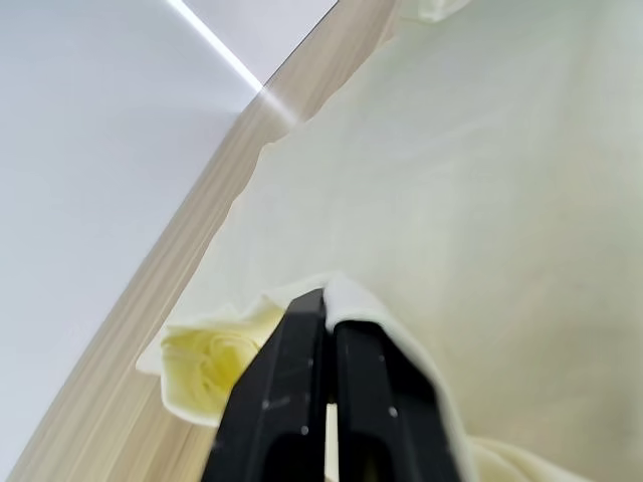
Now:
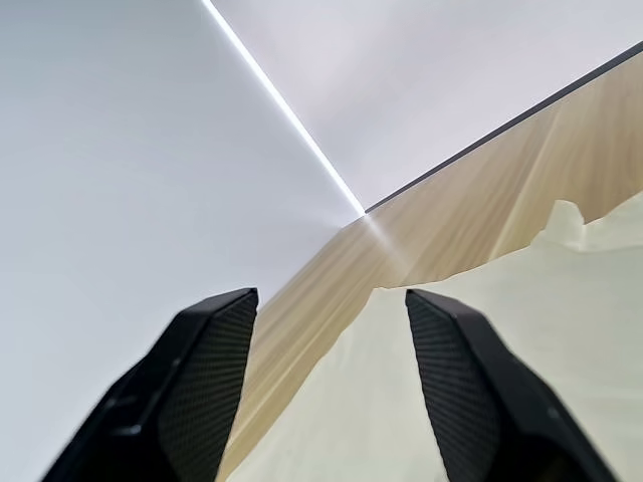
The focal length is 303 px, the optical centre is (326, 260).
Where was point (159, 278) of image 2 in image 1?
[21, 204]
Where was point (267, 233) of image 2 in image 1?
[145, 128]
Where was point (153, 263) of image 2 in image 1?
[5, 188]
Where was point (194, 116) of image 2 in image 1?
out of view
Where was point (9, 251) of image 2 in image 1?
out of view
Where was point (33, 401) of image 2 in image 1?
out of view
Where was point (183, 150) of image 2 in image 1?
out of view
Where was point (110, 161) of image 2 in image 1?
out of view
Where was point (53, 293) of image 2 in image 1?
out of view
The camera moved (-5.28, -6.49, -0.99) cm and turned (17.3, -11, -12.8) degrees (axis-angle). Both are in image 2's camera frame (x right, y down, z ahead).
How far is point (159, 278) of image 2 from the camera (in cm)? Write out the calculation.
Same point in image 1: (21, 204)
Lens distortion: small
Without the rotation = (21, 204) rotated by (-17.3, 11, 12.8) degrees = (134, 248)
Disparity in y = 248 − 278 = -30 px
Pixels from centre = 248 − 260 = -12 px
Depth = (focal length × move down − pixels from centre × move ahead) / disparity = (303 × (-6.49) − (-12) × (-0.99)) / (-30) = (-1966.47 − 11.88) / (-30) = -1978.35 / (-30) = 65.9 cm
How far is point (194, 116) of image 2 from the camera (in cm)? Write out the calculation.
Same point in image 1: out of view, so can't triangulate
Depth by eye ≈ 76.8 cm
